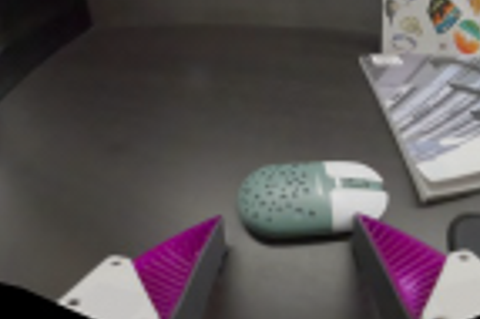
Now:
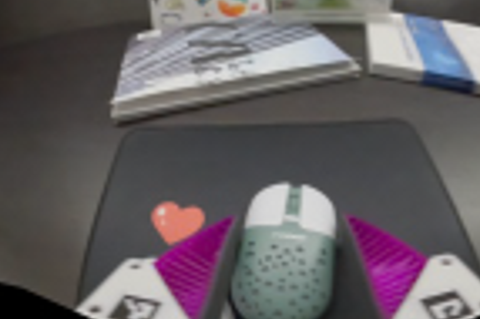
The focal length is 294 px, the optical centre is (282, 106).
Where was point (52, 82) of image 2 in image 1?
[250, 104]
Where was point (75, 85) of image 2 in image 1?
[305, 120]
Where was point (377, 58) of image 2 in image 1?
out of view
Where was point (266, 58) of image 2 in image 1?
out of view
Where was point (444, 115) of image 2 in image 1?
out of view
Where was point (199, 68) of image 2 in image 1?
out of view
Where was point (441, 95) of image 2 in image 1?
out of view
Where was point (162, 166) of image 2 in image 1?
out of view
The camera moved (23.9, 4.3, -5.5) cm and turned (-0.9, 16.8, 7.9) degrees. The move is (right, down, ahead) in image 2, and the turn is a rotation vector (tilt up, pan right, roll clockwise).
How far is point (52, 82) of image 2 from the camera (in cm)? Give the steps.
Same point in image 1: (250, 104)
Lens distortion: too large to triangulate
Depth ≈ 35.8 cm
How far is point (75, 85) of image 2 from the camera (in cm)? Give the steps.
Same point in image 1: (305, 120)
Lens distortion: too large to triangulate
Depth ≈ 35.0 cm
